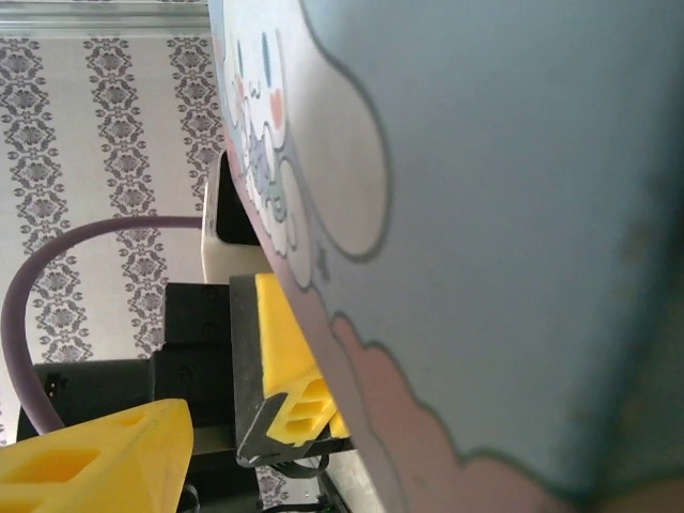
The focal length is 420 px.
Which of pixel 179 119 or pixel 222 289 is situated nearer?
pixel 222 289

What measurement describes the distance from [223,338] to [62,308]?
25.65 inches

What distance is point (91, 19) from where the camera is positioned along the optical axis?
0.688 meters

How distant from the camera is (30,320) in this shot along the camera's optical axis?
25.74 inches

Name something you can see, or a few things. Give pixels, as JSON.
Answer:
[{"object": "purple cable", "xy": [50, 249]}, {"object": "box lid", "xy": [513, 214]}]

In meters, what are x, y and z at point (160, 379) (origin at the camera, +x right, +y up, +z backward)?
(-0.064, -0.042, -0.147)

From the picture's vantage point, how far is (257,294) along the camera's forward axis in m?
0.118

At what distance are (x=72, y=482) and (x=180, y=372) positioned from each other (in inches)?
3.64

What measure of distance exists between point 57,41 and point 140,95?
14.8 cm

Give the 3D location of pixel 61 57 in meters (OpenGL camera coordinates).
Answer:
(-0.465, 0.338, -0.689)

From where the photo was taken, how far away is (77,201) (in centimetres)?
68.4

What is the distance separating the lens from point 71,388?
189mm

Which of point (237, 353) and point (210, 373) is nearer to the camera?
point (237, 353)

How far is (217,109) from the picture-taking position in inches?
29.85

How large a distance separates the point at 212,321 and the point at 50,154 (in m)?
0.698

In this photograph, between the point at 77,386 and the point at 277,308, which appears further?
the point at 77,386

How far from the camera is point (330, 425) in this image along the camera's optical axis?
0.138 metres

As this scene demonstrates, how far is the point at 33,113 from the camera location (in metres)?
0.673
